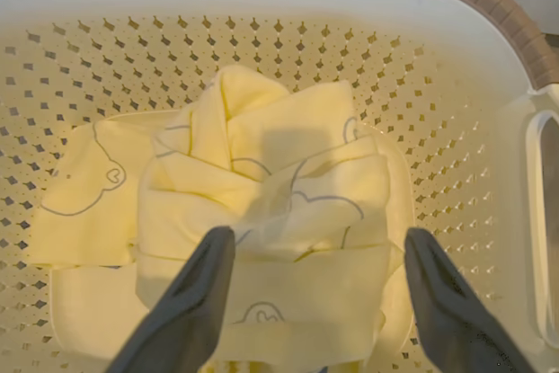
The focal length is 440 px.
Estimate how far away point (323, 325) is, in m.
0.215
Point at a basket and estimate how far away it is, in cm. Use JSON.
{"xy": [56, 30], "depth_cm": 21.8}
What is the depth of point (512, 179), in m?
0.207
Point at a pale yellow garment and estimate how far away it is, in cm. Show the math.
Location: (268, 166)
Edges: (138, 237), (386, 237)
Span in the image = 386 - 138 = 248 px
Physical span: about 11.9 cm
Distance from the camera = focal length * physical span / span in the image = 440 * 11.9 / 248 = 21.1 cm
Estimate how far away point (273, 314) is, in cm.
20.8
